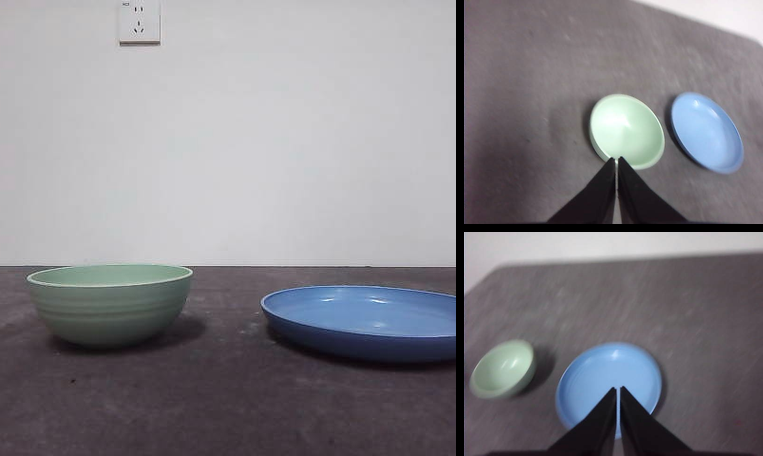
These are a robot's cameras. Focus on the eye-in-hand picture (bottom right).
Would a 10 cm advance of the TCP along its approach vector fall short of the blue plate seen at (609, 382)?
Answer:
yep
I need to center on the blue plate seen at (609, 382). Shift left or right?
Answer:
Going by the photo, left.
